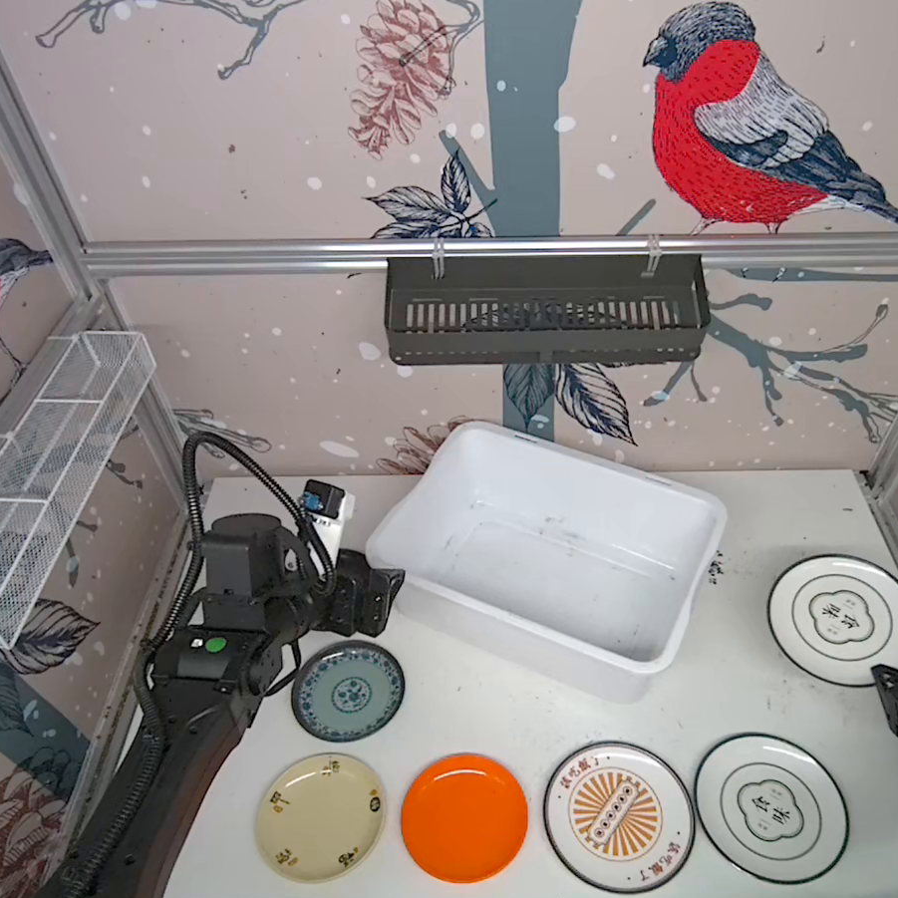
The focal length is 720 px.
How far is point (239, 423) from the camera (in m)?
1.189
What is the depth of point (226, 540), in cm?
58.7
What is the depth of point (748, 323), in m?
1.054
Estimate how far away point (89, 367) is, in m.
0.938
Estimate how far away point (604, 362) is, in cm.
111.5
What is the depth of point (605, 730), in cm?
94.9
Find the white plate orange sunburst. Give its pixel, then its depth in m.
(617, 815), 0.868 m
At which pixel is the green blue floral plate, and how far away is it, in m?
(347, 691), 0.985 m
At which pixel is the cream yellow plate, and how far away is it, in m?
(322, 811), 0.876 m
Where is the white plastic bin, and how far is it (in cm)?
(575, 563), 112.8 cm
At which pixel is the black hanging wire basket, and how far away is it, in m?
(514, 310), 1.071 m
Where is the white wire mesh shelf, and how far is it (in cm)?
(48, 438), 85.4 cm
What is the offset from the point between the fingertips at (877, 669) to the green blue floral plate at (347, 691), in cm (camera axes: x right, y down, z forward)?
-66.4, 4.9, 10.9
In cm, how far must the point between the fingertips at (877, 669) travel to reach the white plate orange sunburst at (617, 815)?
36.1
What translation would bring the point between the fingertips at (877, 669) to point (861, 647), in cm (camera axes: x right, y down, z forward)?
-1.0, -2.4, 1.8
